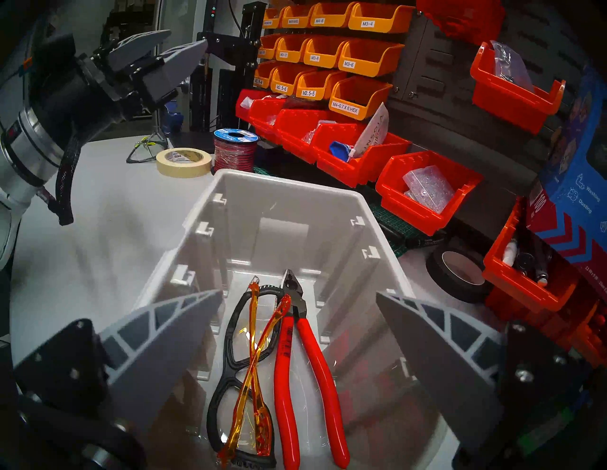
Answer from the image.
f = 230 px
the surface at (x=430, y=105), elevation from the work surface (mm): 224
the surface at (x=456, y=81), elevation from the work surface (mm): 277
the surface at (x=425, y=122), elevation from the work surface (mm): 193
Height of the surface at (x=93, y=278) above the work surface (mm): 0
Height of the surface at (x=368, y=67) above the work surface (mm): 253
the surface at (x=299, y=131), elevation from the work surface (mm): 113
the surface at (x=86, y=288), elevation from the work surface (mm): 0
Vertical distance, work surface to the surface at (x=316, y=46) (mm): 278
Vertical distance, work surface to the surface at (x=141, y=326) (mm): 148
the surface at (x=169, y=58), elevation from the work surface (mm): 218
